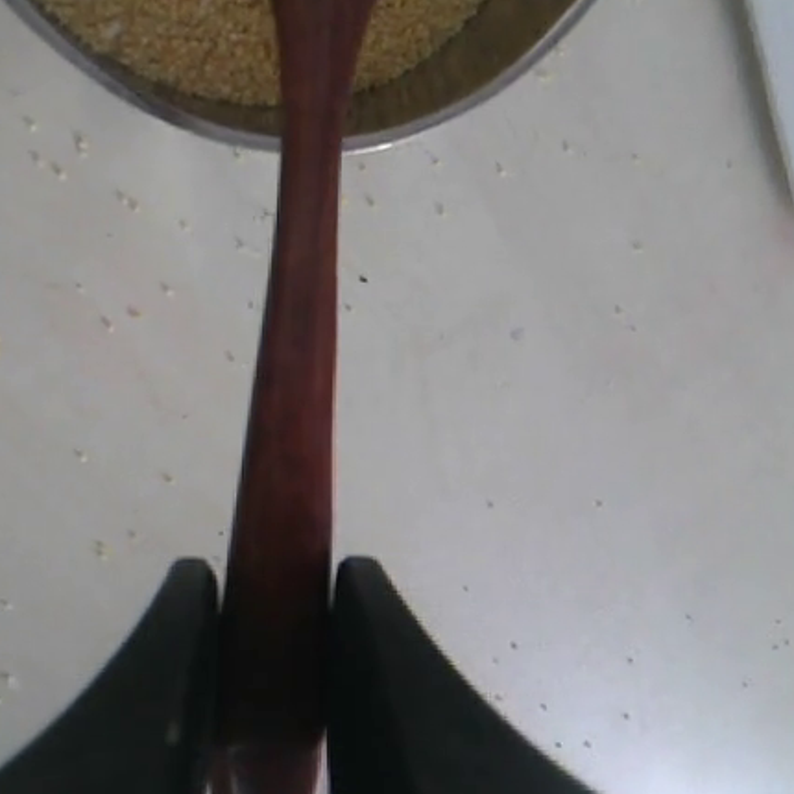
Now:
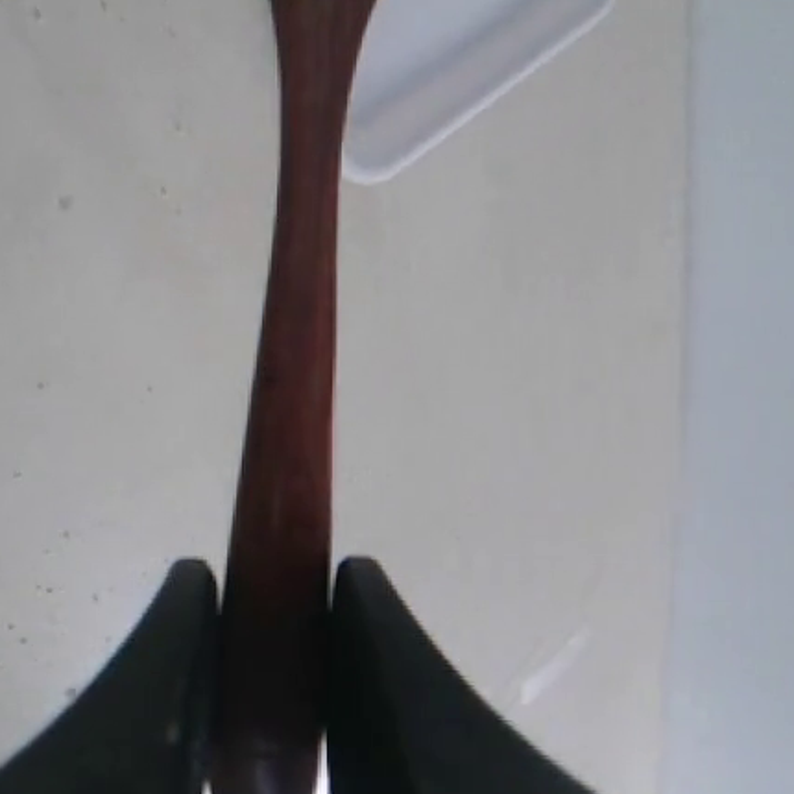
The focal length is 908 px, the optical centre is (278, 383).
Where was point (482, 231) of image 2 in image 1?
out of view
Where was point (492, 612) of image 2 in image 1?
out of view
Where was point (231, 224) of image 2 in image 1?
[692, 334]
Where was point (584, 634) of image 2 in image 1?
out of view
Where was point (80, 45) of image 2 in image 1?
[538, 187]
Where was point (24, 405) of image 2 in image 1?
[474, 526]
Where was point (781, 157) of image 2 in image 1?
out of view
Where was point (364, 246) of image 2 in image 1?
out of view
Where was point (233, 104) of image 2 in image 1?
[699, 213]
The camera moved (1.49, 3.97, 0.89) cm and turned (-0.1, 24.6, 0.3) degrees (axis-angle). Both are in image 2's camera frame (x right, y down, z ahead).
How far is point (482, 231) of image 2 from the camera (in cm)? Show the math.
Same point in image 1: out of view, so can't triangulate
Estimated depth ≈ 43.0 cm
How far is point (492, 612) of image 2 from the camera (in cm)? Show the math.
Same point in image 1: out of view, so can't triangulate
Estimated depth ≈ 59.0 cm
